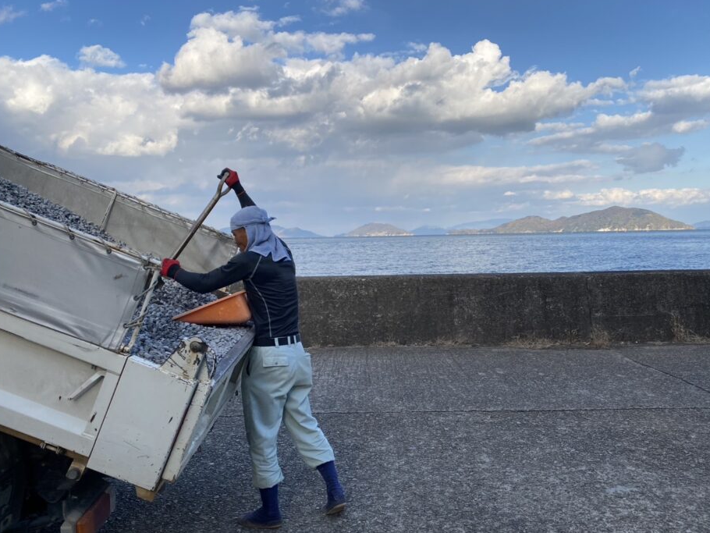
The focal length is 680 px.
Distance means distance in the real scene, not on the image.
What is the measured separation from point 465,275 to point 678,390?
286 centimetres

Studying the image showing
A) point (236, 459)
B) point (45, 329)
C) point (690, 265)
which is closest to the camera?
point (45, 329)

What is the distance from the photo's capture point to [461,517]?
3.74 m

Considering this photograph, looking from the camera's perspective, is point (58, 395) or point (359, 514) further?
point (359, 514)

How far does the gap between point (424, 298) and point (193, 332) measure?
15.7ft

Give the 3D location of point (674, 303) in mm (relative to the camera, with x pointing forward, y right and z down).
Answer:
(8196, 3862, 454)

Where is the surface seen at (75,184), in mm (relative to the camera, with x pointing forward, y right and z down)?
(5006, -2035, -596)

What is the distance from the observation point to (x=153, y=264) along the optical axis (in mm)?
2665

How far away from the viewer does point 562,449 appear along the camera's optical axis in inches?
187

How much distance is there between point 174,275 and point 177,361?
0.54m

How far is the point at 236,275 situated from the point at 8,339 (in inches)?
46.5

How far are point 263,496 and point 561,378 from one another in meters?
3.91

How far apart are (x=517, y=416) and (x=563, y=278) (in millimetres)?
3176

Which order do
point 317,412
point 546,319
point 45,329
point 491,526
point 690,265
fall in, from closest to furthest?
point 45,329 < point 491,526 < point 317,412 < point 546,319 < point 690,265

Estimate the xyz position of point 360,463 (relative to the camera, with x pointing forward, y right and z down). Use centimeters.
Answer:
(462, 4, 133)

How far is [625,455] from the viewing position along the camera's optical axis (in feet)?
15.1

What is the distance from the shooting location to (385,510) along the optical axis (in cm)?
388

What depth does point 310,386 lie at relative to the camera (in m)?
3.85

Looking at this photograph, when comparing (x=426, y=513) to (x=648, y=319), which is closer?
(x=426, y=513)

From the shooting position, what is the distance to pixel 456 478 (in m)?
4.27

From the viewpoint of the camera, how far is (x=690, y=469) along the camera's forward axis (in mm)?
4332

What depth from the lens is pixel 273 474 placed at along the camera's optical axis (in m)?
3.65

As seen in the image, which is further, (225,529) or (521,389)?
(521,389)
